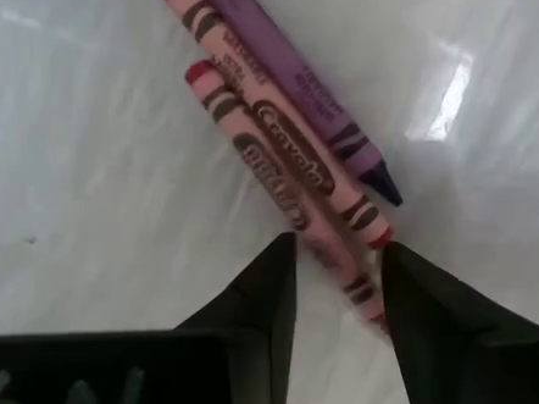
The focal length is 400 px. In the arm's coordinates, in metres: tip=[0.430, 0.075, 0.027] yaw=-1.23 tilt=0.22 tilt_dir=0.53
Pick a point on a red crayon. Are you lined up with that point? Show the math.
Red crayon: at (278, 176)
Spot straight below the gripper: (341, 257)
Gap right in the image: about -0.017 m
Gap up in the image: about 0.023 m
Image right, in the arm's axes = (cos(yaw), sin(yaw)) = (cos(-1.23), sin(-1.23)) = (0.334, -0.942)
Image up, in the arm's axes = (-sin(yaw), cos(yaw)) = (0.942, 0.334)
Move = gap right * image right + gap up * image up = -0.017 * (0.334, -0.942) + 0.023 * (0.942, 0.334) = (0.016, 0.024) m
Target = tip + move = (0.430, 0.075) + (0.016, 0.024) = (0.446, 0.099) m
Length of the move = sqrt(0.016^2 + 0.024^2) = 0.029 m
Lined up (within 0.02 m)? 0.029 >= 0.02, so no
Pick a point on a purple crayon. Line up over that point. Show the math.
Purple crayon: at (292, 77)
Spot straight below the gripper: (341, 257)
Gap right in the image: about -0.014 m
Gap up in the image: about 0.047 m
Image right, in the arm's axes = (cos(yaw), sin(yaw)) = (cos(-1.23), sin(-1.23)) = (0.334, -0.942)
Image up, in the arm's axes = (-sin(yaw), cos(yaw)) = (0.942, 0.334)
Move = gap right * image right + gap up * image up = -0.014 * (0.334, -0.942) + 0.047 * (0.942, 0.334) = (0.040, 0.029) m
Target = tip + move = (0.430, 0.075) + (0.040, 0.029) = (0.470, 0.104) m
Length of the move = sqrt(0.040^2 + 0.029^2) = 0.049 m
Lined up before the move (within 0.02 m)? 0.049 >= 0.02, so no
